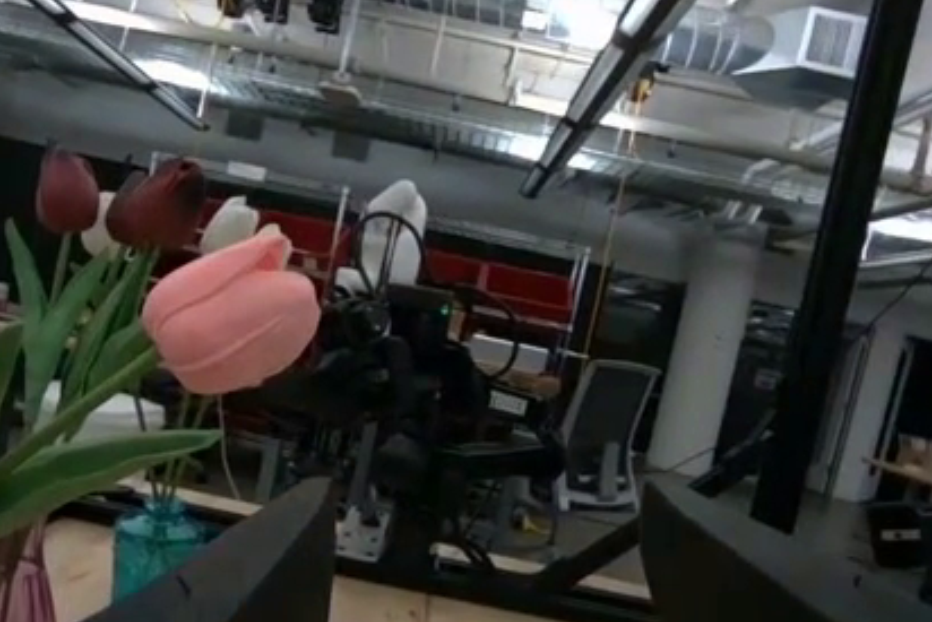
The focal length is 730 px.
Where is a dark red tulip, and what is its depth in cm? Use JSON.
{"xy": [68, 193], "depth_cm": 40.2}
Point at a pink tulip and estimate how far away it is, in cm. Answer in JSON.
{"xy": [229, 315], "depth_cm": 18.9}
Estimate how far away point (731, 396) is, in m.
5.225
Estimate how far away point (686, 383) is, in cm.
520.8
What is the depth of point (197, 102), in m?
4.931
